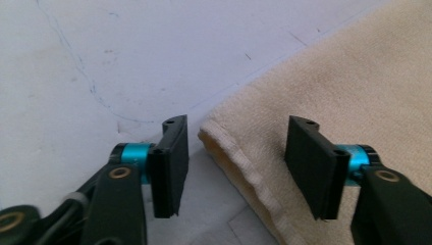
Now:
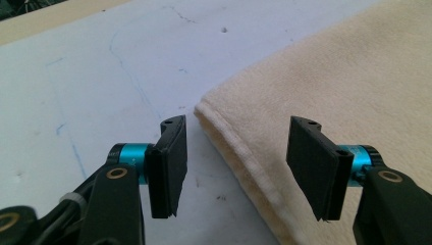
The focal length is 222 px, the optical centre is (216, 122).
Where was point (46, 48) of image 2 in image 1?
out of view
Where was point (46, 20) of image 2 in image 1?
out of view
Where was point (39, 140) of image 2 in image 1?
out of view
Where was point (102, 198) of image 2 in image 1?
on the gripper
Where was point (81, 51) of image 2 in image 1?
out of view
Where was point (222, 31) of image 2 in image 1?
out of view
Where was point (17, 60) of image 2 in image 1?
out of view
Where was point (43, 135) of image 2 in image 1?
out of view
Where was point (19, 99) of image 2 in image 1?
out of view
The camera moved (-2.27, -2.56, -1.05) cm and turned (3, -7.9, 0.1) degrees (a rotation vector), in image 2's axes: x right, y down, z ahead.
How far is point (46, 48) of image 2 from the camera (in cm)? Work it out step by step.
Match in image 1: out of view, so can't triangulate
Depth by eye ≈ 19.1 cm
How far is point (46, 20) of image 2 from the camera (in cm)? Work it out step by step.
Match in image 1: out of view, so can't triangulate
Depth by eye ≈ 22.0 cm
